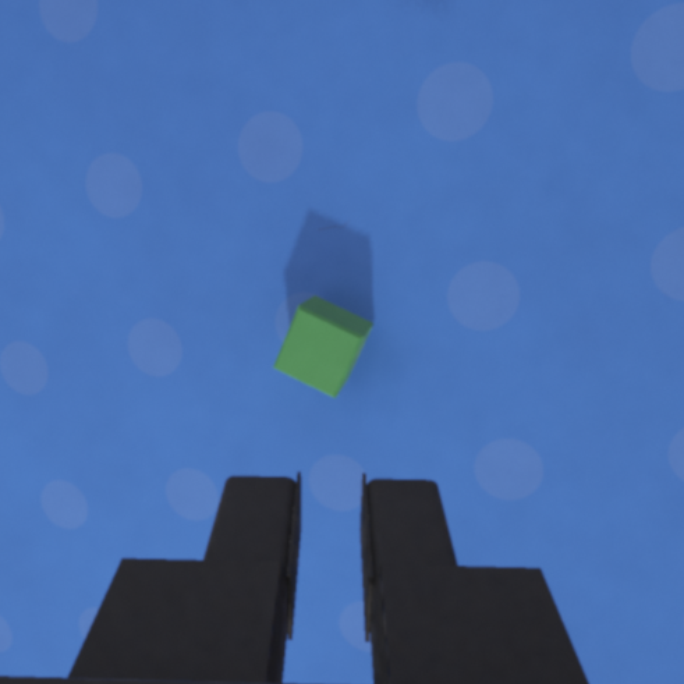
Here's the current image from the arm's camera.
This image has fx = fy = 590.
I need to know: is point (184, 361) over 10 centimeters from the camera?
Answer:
yes
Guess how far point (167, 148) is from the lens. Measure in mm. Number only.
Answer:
195
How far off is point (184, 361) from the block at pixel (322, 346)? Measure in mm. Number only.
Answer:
63
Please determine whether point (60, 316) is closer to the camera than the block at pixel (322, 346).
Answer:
no
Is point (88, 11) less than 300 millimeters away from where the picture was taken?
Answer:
yes
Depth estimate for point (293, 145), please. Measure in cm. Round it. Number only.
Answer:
19
